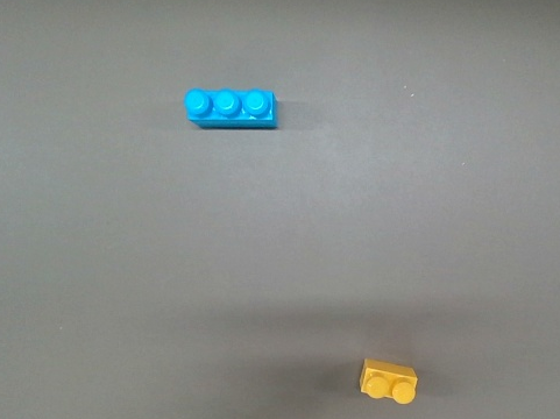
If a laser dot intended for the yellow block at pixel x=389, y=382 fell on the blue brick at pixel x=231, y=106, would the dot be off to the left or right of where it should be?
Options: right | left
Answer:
left
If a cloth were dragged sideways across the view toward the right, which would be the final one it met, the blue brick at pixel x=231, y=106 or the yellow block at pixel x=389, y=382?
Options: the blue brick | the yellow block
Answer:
the yellow block
